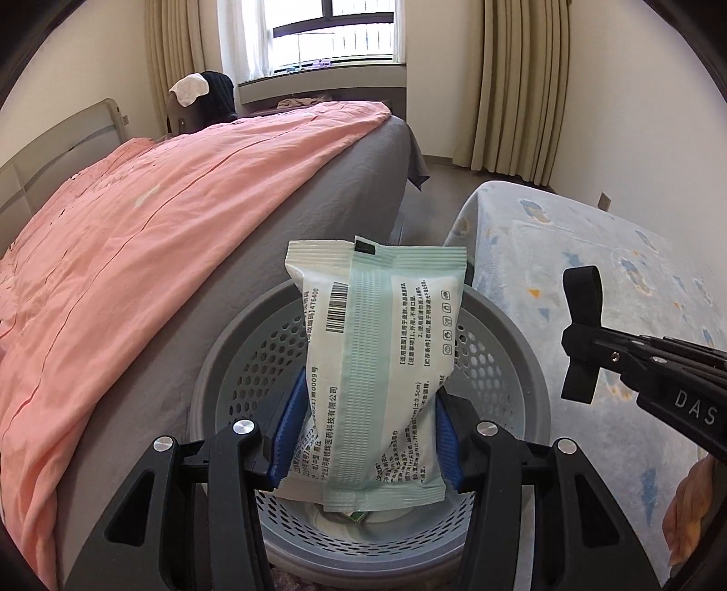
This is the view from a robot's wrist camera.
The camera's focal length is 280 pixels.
How far away does the grey sheet seen at (317, 218) sit from the point where this was shot? Report lengths in millimeters.
=> 363
The grey perforated waste basket seen at (522, 363) — depth? Report lengths in millimeters.
=> 187
I need to know: is the spot at (401, 188) nearer the camera than the strap seen at (583, 296) is?
=> no
What depth would a depth sensor at the camera report for the spot at (183, 302)? Report lengths in millimeters.
=> 218
